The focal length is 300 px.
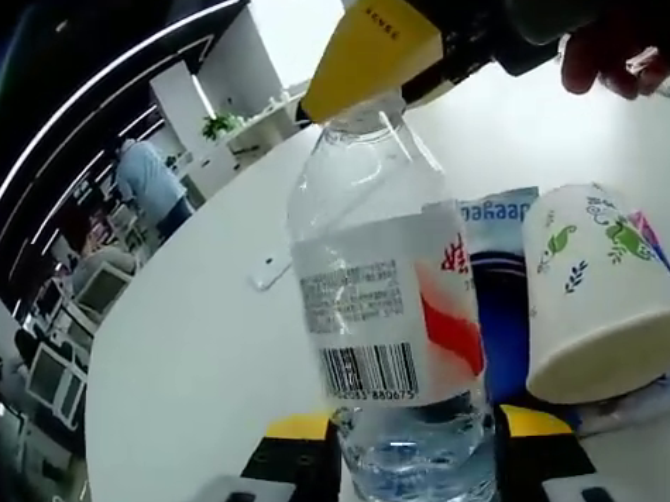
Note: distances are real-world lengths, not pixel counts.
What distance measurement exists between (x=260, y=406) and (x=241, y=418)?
0.79 inches

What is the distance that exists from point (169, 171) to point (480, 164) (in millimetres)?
2505

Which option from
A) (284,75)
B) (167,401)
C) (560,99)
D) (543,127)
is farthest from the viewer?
(284,75)

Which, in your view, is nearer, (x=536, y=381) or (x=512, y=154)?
(x=536, y=381)

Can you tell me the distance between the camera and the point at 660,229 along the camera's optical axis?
0.127 metres

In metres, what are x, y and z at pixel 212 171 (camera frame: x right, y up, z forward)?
(-1.220, 0.777, 2.667)

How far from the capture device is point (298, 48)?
314.0 cm

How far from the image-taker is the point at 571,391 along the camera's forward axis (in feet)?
0.236

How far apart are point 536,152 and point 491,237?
174 millimetres

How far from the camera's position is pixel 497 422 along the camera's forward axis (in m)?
0.079

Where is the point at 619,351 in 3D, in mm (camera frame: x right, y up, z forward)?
(83, -28, 54)

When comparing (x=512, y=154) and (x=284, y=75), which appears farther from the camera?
(x=284, y=75)

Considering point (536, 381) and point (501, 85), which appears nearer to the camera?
point (536, 381)

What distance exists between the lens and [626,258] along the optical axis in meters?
0.059

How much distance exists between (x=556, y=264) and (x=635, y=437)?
0.106 metres

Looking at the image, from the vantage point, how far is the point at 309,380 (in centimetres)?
19.4

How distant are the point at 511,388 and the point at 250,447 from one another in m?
0.176

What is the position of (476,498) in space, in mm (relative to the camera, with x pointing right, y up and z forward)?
(45, -90, 71)

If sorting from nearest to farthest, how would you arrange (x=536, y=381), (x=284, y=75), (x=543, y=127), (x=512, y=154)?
(x=536, y=381) < (x=512, y=154) < (x=543, y=127) < (x=284, y=75)

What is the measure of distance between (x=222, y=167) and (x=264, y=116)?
28.13 inches

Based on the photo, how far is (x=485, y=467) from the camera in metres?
0.073

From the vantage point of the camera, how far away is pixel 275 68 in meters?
3.623

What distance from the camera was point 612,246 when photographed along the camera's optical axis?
66mm
